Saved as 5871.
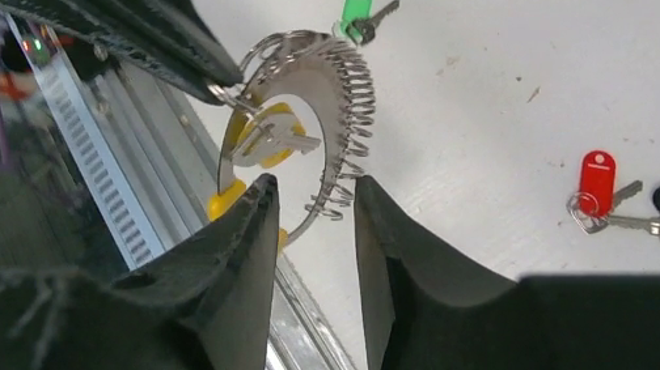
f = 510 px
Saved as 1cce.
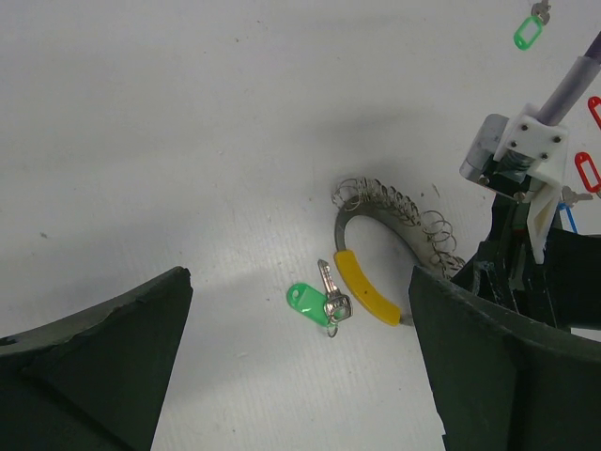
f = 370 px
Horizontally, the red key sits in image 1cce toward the right.
